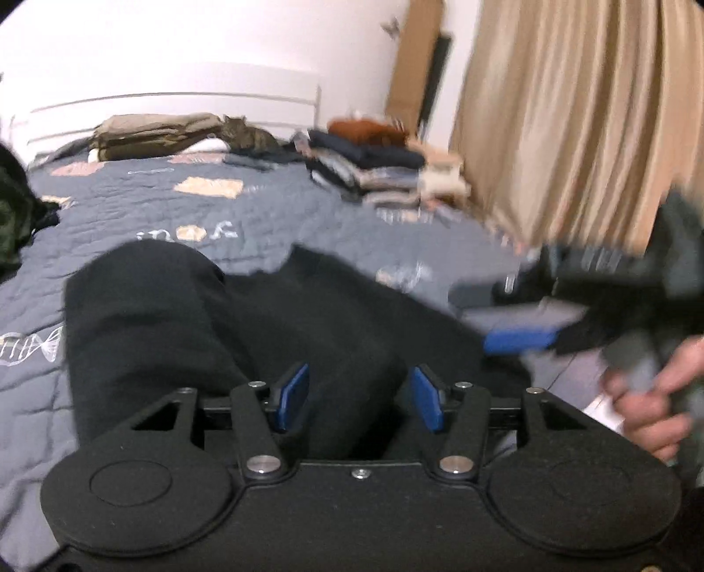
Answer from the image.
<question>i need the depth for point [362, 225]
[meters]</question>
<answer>0.720 meters</answer>
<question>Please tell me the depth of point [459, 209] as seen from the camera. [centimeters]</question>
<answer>176.6 centimeters</answer>
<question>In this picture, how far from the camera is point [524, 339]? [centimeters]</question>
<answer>23.7 centimeters</answer>
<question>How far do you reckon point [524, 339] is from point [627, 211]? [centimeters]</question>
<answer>129.2 centimeters</answer>
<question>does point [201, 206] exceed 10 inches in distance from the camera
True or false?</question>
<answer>true</answer>
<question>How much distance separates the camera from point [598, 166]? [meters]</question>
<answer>1.064 meters</answer>
